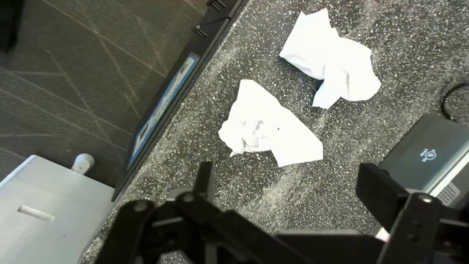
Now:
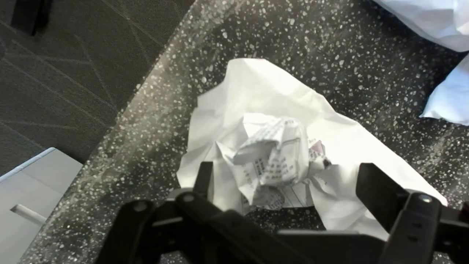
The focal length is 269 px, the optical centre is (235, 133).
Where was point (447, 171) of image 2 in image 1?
[328, 130]
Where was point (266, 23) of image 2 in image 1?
[240, 70]
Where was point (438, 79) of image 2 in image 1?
[316, 88]
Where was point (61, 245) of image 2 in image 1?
[142, 191]
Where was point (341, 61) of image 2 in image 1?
[275, 84]
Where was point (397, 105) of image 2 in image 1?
[301, 101]
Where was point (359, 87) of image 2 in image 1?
[284, 95]
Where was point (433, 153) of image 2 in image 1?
[320, 122]
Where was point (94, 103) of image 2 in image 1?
[70, 110]
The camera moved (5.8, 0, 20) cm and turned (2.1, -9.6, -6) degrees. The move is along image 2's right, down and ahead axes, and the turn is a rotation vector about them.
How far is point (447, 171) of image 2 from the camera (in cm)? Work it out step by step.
Match in image 1: (328, 130)
Lens distortion: small
Without the rotation = (328, 130) rotated by (-2.1, 9.6, 6) degrees = (381, 153)
Disparity in x = 381 - 447 = -66 px
Pixels from centre = 381 - 235 = 146 px
Depth = (focal length * move right - pixels from centre * move ahead) / disparity = (269 * 5.8 - 146 * 20) / (-66) = (1560.2 - 2920) / (-66) = -1359.8 / (-66) = 20.6 cm
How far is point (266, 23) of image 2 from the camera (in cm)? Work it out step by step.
Match in image 1: (240, 70)
Lens distortion: small
Without the rotation = (240, 70) rotated by (-2.1, 9.6, 6) degrees = (292, 82)
Disparity in y = 82 - 23 = 59 px
Pixels from centre = 82 - 133 = -51 px
Depth = (focal length * move down - pixels from centre * move ahead) / disparity = (269 * 0 - (-51) * 20) / 59 = (0 - (-1020)) / 59 = 1020 / 59 = 17.3 cm
